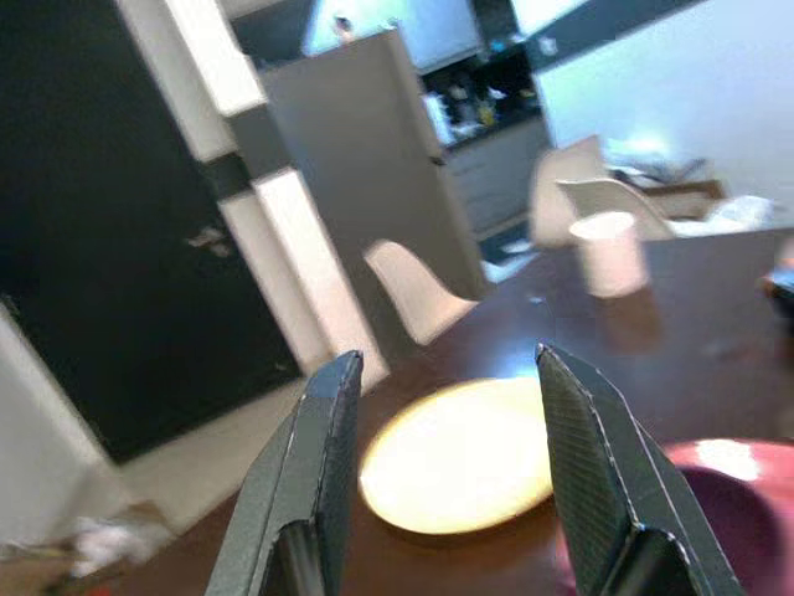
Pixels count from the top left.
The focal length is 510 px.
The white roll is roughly 8.3cm across.
